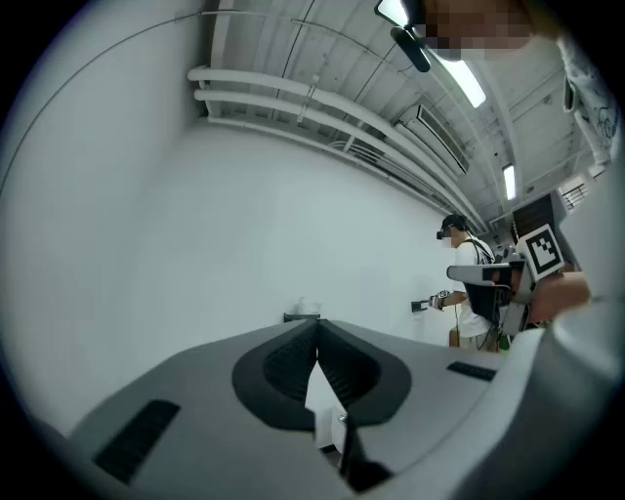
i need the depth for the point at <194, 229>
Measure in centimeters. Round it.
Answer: 68 centimetres
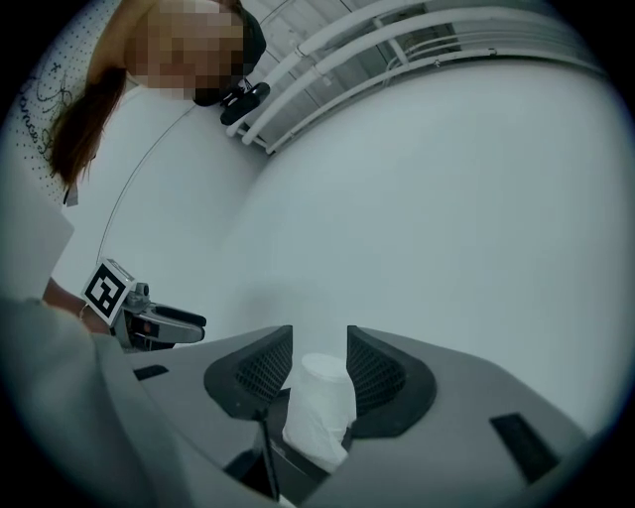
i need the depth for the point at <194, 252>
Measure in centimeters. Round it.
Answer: 84 centimetres
